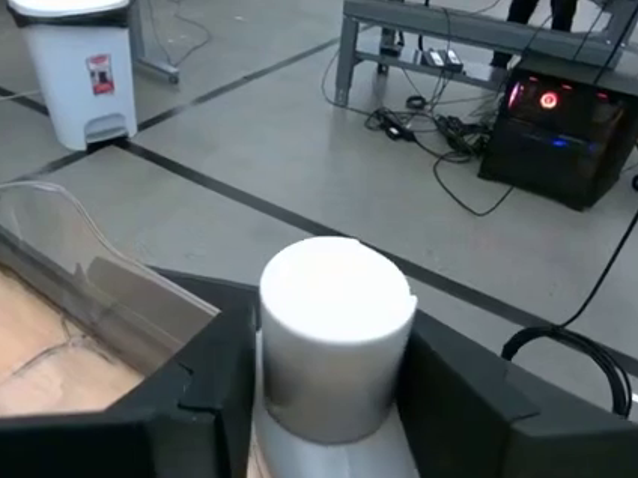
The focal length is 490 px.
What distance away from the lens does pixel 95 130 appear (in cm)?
207.1

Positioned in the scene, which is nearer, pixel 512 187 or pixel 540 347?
pixel 540 347

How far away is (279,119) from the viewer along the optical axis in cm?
247.0

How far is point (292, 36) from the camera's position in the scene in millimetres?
3577

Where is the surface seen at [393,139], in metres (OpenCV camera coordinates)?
(0.357, -0.486, 2.395)

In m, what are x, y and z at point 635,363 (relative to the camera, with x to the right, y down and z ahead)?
(0.910, 0.358, 1.464)

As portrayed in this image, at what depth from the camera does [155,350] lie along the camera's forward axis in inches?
10.53

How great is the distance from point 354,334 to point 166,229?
1.73m

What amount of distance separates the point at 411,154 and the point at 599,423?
7.577 ft

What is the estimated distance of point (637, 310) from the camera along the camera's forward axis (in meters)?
1.64

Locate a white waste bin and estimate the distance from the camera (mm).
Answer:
[88, 54], 1854 mm

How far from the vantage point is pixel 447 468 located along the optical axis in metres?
0.08

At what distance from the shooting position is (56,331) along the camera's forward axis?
0.29m

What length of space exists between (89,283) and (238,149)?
1.97m

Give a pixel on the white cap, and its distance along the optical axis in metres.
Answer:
(336, 310), 0.074 metres

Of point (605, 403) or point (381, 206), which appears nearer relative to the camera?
point (605, 403)

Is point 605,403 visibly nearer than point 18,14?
Yes

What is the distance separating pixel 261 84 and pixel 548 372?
7.103 feet

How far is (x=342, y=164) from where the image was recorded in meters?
2.16
